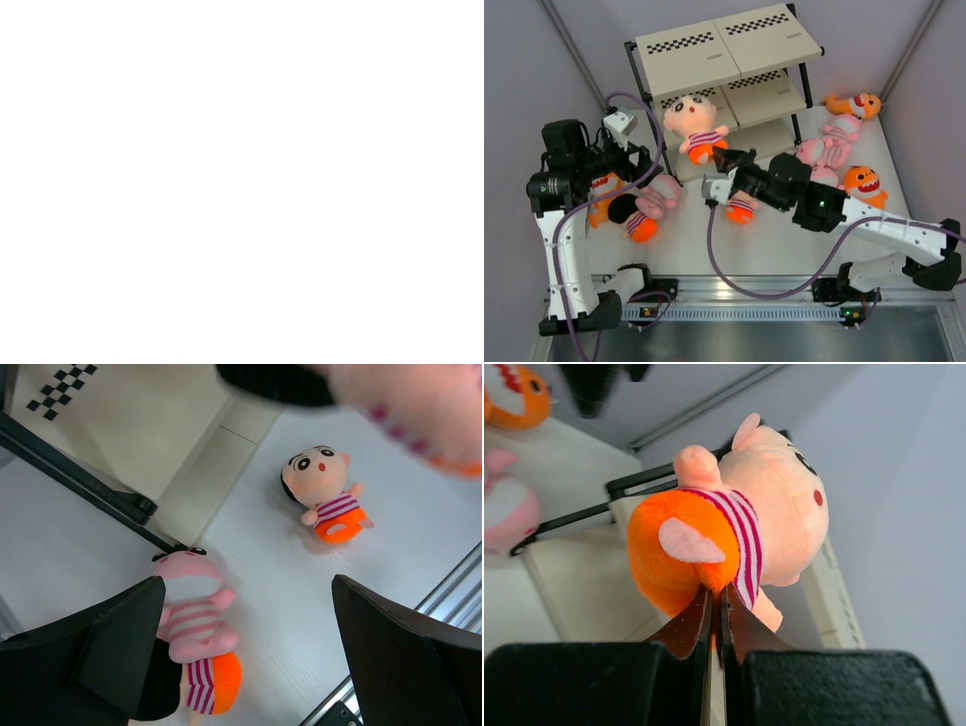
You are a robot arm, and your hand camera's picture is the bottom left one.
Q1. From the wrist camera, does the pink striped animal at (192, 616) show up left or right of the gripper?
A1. left

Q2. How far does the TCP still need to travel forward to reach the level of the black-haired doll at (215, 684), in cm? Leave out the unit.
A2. 3.2

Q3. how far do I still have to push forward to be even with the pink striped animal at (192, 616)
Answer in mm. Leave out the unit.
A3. 105

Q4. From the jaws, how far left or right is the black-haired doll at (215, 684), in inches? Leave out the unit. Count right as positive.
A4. -1.7

